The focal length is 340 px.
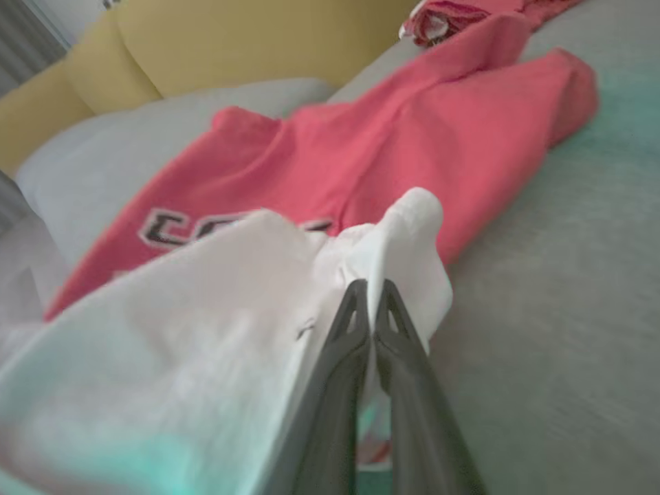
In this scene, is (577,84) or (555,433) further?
(577,84)

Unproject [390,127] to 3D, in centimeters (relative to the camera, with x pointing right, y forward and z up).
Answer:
(3.2, 17.4, 6.2)

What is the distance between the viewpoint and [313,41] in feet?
2.26

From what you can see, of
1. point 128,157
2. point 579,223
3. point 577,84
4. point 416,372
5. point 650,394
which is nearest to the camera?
point 416,372

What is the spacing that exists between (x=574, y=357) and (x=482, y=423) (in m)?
0.04

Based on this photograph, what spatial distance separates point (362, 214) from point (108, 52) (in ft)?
5.98

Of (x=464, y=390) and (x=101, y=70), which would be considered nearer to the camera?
(x=464, y=390)

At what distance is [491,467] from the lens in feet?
0.32

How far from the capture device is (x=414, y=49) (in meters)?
0.41

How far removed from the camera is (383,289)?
0.09 m

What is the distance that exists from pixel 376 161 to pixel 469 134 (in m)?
0.05

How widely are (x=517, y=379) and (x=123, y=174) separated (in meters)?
0.70

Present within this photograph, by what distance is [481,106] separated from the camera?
165 millimetres

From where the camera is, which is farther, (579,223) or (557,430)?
(579,223)

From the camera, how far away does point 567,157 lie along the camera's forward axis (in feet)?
0.57

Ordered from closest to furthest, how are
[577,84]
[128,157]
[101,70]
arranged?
[577,84]
[128,157]
[101,70]

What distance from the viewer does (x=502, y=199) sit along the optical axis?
14.4 centimetres

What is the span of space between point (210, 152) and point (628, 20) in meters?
0.37

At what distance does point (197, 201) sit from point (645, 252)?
8.77 inches

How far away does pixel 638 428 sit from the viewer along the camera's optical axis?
88 mm

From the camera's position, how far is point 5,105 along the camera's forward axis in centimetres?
200.2

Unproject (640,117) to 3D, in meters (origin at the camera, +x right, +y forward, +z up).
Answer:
(0.182, 0.175, 0.077)

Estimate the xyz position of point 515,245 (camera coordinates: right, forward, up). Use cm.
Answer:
(8.7, 14.8, 0.1)
